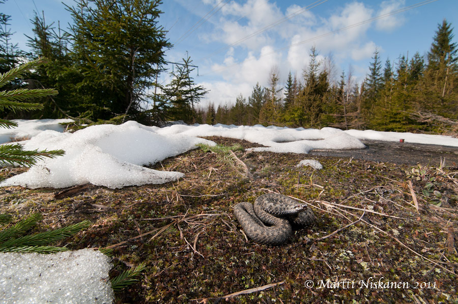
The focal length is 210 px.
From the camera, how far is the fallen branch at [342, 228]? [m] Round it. 0.48 metres.
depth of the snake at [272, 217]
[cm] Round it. 51 centimetres.
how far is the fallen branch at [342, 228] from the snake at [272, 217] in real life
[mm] 158 millimetres.
